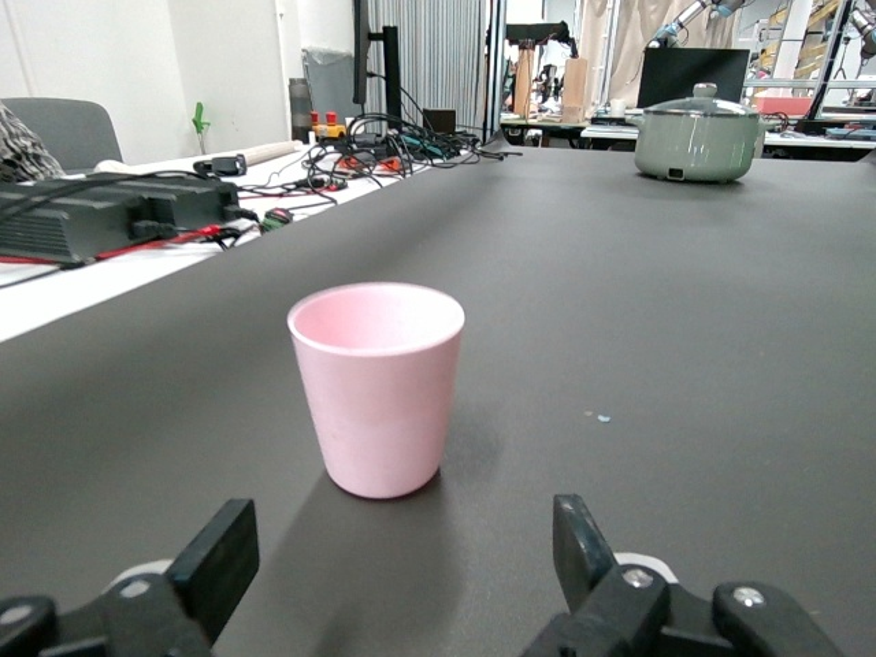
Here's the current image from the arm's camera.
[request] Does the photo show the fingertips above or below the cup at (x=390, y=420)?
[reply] below
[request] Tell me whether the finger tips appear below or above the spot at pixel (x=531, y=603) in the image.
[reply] above
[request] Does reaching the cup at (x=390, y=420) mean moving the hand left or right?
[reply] left
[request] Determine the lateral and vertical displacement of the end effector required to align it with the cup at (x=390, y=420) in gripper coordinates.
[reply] 0.4 inches to the left; 0.8 inches up
